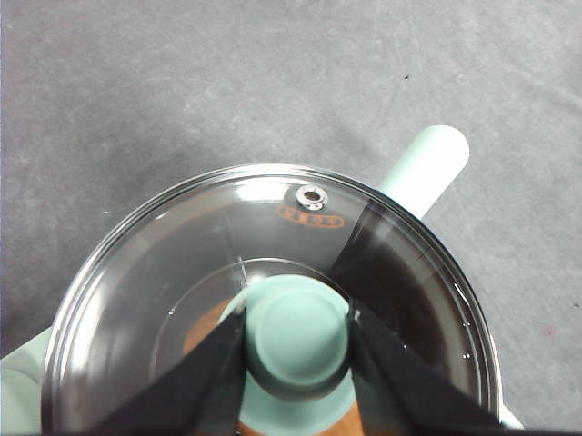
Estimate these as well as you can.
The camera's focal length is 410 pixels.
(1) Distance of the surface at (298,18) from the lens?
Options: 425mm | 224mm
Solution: 425mm
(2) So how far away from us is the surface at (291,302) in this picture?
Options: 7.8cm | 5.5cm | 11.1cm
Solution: 11.1cm
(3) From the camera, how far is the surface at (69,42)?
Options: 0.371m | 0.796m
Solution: 0.371m
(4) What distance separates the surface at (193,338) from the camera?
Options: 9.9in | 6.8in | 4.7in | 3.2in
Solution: 6.8in
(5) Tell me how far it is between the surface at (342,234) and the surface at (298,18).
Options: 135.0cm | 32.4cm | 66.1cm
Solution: 32.4cm
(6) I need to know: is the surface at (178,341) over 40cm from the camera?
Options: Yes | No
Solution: No
